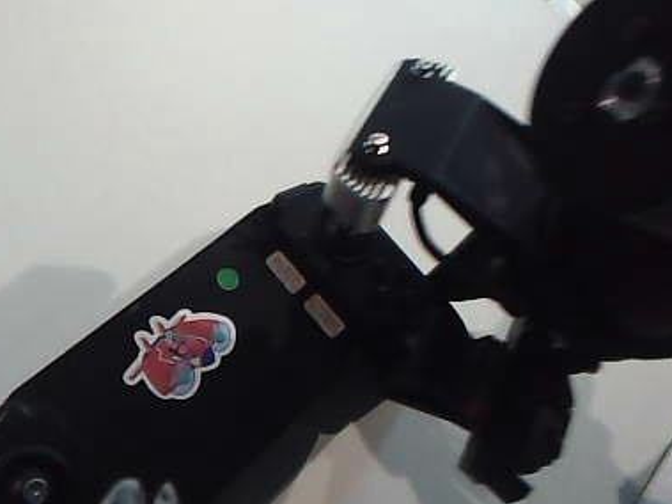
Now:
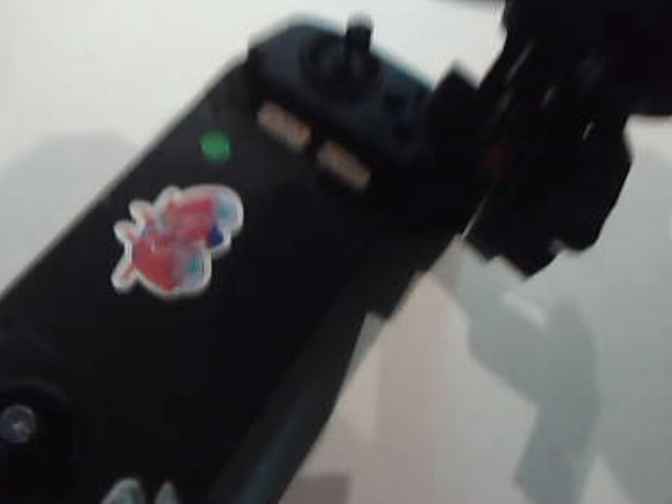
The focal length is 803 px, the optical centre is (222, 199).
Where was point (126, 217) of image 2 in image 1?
[146, 328]
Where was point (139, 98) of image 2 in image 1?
[178, 216]
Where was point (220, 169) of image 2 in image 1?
[227, 298]
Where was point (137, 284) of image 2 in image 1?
[141, 385]
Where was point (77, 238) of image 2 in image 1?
[105, 336]
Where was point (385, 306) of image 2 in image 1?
[334, 429]
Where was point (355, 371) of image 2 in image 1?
[297, 478]
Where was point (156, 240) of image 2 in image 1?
[164, 351]
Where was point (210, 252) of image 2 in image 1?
[201, 370]
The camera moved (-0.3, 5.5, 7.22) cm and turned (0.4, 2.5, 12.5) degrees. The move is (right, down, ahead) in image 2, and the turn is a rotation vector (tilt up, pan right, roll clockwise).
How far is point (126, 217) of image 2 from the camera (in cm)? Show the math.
In image 1: (146, 328)
Lens distortion: small
Corrected for the turn = (146, 328) rotated by (-0.4, -2.5, -12.5) degrees = (141, 352)
Parallax in y = 352 - 217 = 135 px
Pixels from centre = 352 - 199 = 153 px
Depth = (focal length × move down - pixels from centre × move ahead) / parallax = (803 × 5.5 - 153 × 7.22) / 135 = (4416.5 - 1104.66) / 135 = 3311.84 / 135 = 24.5 cm
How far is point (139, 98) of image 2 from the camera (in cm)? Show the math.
In image 1: (178, 216)
Lens distortion: small
Corrected for the turn = (178, 216) rotated by (-0.4, -2.5, -12.5) degrees = (148, 235)
Parallax in y = 235 - 98 = 137 px
Pixels from centre = 235 - 199 = 36 px
Depth = (focal length × move down - pixels from centre × move ahead) / parallax = (803 × 5.5 - 36 × 7.22) / 137 = (4416.5 - 259.92) / 137 = 4156.58 / 137 = 30.3 cm
